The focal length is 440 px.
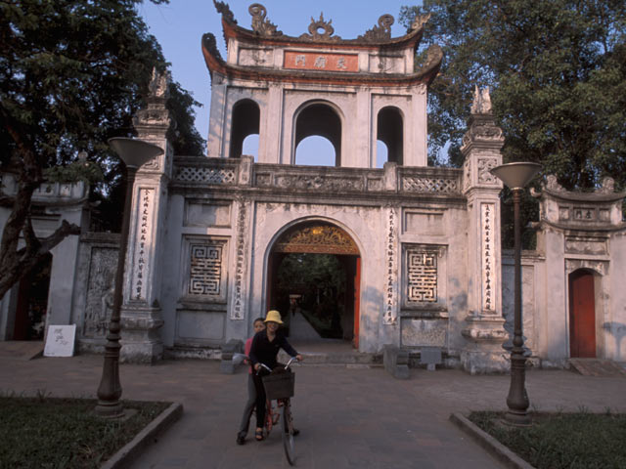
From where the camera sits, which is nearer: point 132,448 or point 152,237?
point 132,448

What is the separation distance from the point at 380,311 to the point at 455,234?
263cm

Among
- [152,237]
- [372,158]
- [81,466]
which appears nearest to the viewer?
[81,466]

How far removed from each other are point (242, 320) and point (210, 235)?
2.18m

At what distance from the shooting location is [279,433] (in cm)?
529

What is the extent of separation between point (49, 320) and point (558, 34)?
17.5 metres

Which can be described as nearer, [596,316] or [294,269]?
[596,316]

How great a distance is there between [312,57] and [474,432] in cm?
1197

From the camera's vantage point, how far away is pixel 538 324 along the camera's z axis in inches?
428

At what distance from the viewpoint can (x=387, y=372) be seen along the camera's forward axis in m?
9.45

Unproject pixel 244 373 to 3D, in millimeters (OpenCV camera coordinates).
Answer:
(-1416, 2861, 9016)

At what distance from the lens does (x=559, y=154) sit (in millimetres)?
13633

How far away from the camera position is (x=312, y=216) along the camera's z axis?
10.7 m

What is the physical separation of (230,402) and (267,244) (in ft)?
15.0

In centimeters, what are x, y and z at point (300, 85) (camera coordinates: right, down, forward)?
(-38, -464, 1365)

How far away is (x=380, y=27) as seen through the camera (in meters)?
14.3

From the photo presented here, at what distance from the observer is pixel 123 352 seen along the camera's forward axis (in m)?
9.38

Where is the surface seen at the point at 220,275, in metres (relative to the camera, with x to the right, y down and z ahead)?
(-2.23, 0.98, 10.60)

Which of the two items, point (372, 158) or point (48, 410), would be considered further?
point (372, 158)

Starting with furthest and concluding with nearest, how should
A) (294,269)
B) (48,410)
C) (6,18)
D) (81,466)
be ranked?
(294,269)
(6,18)
(48,410)
(81,466)

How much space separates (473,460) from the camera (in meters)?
4.59

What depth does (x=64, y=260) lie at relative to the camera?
10727 mm

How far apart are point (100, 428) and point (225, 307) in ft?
18.3
